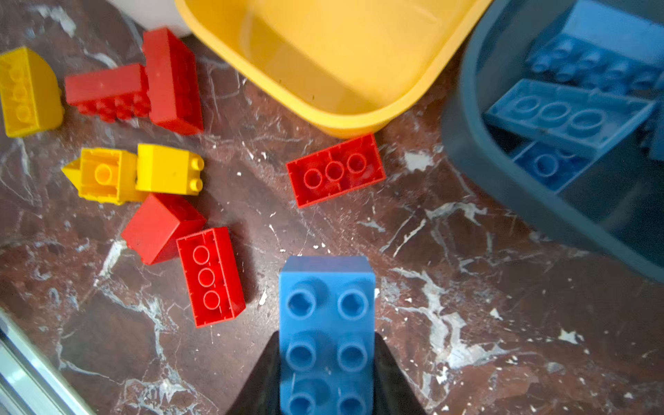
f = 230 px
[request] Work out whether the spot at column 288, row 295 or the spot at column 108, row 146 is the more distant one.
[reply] the spot at column 108, row 146
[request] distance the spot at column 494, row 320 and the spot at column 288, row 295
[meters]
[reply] approximately 0.175 metres
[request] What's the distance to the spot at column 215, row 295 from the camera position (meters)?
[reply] approximately 0.179 metres
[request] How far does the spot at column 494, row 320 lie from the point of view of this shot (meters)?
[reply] approximately 0.171 metres
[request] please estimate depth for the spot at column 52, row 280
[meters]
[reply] approximately 0.215 metres
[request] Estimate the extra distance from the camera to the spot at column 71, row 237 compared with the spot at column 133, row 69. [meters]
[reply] approximately 0.042 metres
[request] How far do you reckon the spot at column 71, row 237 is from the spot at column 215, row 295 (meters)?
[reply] approximately 0.156 metres
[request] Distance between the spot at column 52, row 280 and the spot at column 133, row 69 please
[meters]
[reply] approximately 0.198 metres
